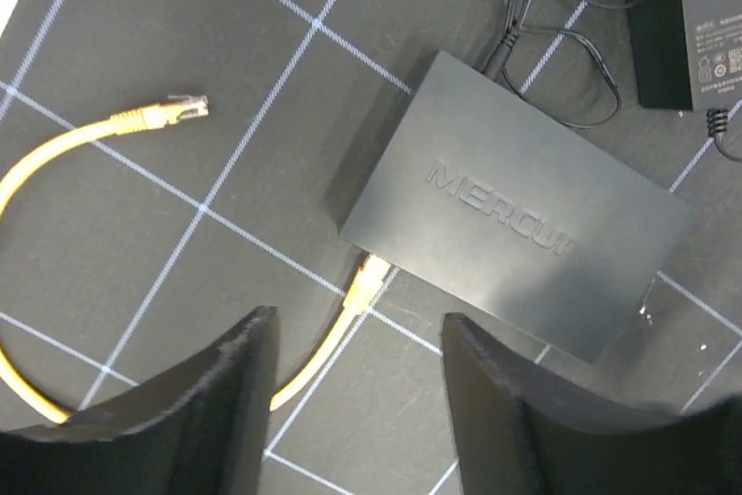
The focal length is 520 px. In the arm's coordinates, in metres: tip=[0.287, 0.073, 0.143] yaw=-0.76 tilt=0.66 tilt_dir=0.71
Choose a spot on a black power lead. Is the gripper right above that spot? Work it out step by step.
Black power lead: at (716, 117)
Spot straight below the gripper: (344, 244)
Error right in the image: about 0.172 m
Error up in the image: about 0.061 m
Image right, in the arm's axes = (cos(yaw), sin(yaw)) = (cos(-0.76), sin(-0.76)) = (0.725, -0.689)
Image up, in the arm's axes = (-sin(yaw), cos(yaw)) = (0.689, 0.725)
Move = error right * image right + error up * image up = 0.172 * (0.725, -0.689) + 0.061 * (0.689, 0.725) = (0.167, -0.074) m
Goal = tip + move = (0.287, 0.073) + (0.167, -0.074) = (0.454, -0.001) m
Distance to move = sqrt(0.167^2 + (-0.074)^2) = 0.183 m
Lined up (within 0.02 m)? 0.183 >= 0.02, so no
